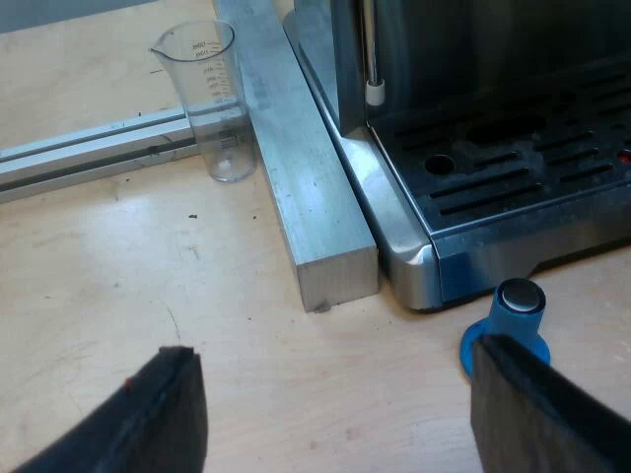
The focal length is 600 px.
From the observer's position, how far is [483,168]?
38.5 cm

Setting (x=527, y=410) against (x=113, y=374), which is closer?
(x=527, y=410)

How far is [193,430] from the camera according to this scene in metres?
0.110

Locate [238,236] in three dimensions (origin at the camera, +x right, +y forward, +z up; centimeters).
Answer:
(-6.3, 44.4, 1.2)

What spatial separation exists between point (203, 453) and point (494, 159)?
1.047 ft

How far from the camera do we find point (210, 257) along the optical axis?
434mm

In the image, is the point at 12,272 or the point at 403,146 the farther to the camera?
the point at 12,272

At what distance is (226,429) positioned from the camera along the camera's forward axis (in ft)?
1.148

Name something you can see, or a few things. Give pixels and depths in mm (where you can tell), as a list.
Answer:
- blue tamper (513, 315): 303 mm
- clear measuring glass (212, 99)
- thin steam wand (374, 68): 386 mm
- espresso machine (415, 247): 354 mm
- aluminium bar (306, 177): 403 mm
- bench (196, 297): 413 mm

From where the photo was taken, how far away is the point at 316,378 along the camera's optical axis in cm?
36.4

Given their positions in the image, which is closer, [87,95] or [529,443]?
[529,443]

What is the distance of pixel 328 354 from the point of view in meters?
0.374

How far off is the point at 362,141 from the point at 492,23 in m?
0.113

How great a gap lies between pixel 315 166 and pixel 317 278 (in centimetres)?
8.5

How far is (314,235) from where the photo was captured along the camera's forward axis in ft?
1.215

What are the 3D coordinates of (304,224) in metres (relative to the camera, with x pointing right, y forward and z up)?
(-0.012, 0.377, 0.017)

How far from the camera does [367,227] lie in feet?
1.213

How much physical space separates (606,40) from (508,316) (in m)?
0.248
